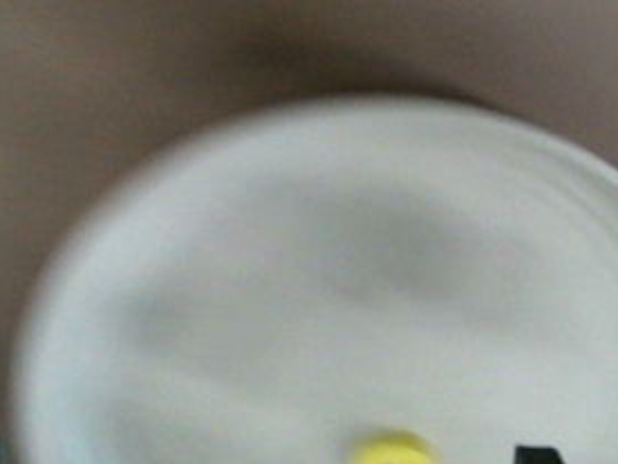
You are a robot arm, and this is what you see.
Find the round beige plate. Give the pixel, then the depth in mm.
Answer:
(184,276), 246mm
How far does the spot at (560,330) lie from the point of view of this shot? (in mm) Roughly is fine. Use a full sentence.
Answer:
The spot at (560,330) has a depth from the camera of 250mm.
How far off is the spot at (464,418) from whoever took this picture? (in mm) Roughly is fine. Use a full sentence.
Answer:
The distance from the camera to the spot at (464,418) is 263mm.
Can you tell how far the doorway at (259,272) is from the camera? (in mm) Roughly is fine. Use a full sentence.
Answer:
The camera can't see the doorway from here.
